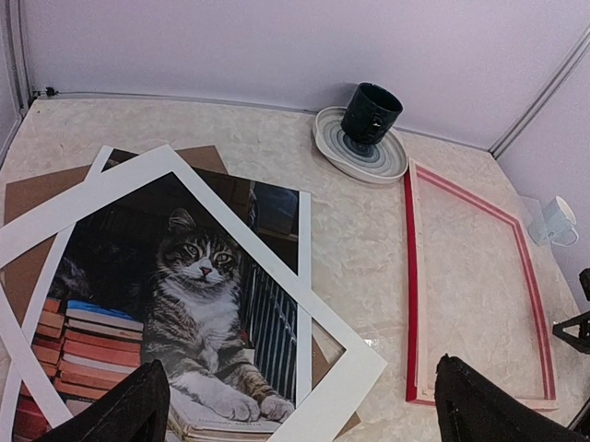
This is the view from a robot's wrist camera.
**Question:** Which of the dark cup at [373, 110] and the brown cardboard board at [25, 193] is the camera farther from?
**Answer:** The dark cup

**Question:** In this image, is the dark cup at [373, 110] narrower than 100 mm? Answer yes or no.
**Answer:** Yes

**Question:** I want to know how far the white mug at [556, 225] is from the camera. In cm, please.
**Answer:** 57.5 cm

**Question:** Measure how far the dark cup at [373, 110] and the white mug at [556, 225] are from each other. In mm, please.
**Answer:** 505 mm

